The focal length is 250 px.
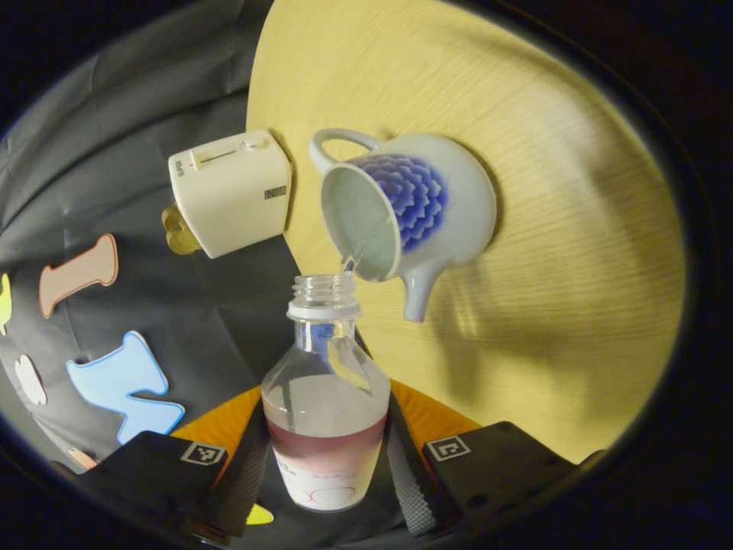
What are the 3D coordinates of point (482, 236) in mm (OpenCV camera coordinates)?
(61, -22, 114)

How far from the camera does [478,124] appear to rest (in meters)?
0.090

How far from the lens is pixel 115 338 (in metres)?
0.259

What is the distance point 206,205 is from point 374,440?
0.292 meters

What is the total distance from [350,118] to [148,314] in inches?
18.63

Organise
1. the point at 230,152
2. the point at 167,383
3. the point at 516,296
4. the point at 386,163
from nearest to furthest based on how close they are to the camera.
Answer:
the point at 386,163 → the point at 516,296 → the point at 230,152 → the point at 167,383

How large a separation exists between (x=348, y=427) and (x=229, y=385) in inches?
15.11

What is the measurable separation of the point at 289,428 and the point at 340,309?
0.216 ft

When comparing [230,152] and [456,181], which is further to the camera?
[230,152]

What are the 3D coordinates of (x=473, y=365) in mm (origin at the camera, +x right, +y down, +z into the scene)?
(92, 82, 177)

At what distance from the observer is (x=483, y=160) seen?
102mm

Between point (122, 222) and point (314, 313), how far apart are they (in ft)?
1.689

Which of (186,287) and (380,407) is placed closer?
(380,407)

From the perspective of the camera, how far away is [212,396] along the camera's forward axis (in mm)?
326

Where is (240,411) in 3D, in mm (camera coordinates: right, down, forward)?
(-57, 77, 90)

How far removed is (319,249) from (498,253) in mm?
264

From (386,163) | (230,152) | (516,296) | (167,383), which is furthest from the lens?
(167,383)

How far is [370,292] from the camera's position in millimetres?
277

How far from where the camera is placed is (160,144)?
0.299m

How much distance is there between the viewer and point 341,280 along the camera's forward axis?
4.25 inches

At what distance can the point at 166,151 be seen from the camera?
313mm

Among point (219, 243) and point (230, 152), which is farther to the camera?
point (219, 243)

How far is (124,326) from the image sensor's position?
0.905ft
